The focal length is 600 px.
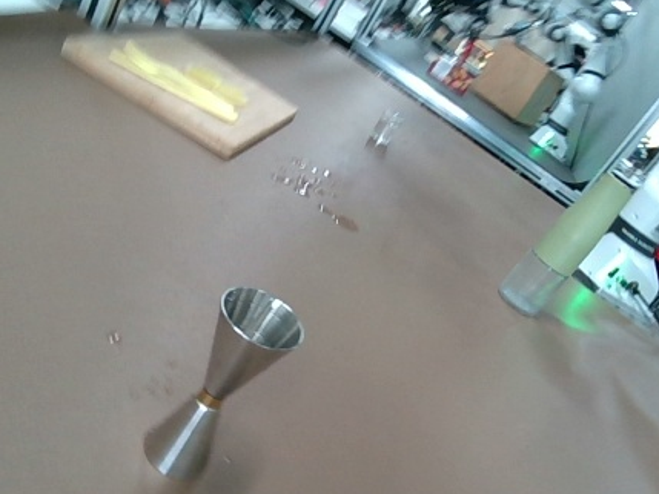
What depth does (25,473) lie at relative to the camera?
299 millimetres

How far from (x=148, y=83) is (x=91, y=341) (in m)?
0.47

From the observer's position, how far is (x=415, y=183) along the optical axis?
1.17 meters

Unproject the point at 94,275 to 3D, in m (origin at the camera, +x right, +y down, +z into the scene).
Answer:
(-0.177, 0.022, 0.453)

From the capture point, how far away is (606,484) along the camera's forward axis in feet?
1.99

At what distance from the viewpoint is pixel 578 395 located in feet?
2.50

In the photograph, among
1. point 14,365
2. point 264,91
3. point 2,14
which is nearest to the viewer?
point 14,365

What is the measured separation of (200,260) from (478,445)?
0.31 meters

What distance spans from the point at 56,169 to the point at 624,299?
1157mm

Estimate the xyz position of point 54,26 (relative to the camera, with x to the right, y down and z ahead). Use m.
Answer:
(-0.360, -0.287, 0.812)

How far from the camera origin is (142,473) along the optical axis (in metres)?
0.33

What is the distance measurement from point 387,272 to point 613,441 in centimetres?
35.0

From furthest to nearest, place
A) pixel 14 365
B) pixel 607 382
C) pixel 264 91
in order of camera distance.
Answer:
pixel 264 91 → pixel 607 382 → pixel 14 365

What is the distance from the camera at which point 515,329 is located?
0.83 m

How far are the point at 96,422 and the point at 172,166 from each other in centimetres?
38.0

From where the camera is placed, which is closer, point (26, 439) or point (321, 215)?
point (26, 439)

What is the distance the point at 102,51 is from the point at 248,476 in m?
0.61

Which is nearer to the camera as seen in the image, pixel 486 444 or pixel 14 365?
pixel 14 365

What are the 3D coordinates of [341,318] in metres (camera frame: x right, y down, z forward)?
(0.013, 0.073, 0.597)

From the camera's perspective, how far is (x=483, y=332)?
0.77 m

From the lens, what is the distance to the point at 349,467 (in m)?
0.43

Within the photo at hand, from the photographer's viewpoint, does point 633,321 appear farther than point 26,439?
Yes

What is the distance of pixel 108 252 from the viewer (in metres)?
0.48
